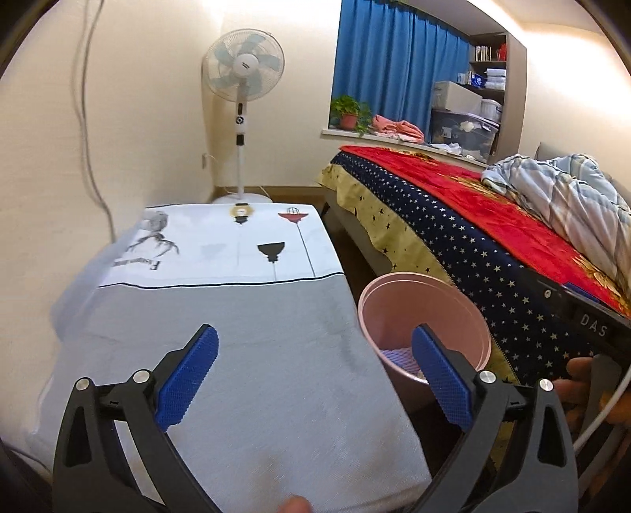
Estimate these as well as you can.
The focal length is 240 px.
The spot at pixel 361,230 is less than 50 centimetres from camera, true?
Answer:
No.
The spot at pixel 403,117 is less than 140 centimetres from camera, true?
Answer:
No.
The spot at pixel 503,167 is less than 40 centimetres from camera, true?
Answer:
No.
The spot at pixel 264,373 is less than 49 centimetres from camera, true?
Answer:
Yes.
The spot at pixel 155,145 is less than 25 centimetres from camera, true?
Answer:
No.
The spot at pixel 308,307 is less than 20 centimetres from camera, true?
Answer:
No.
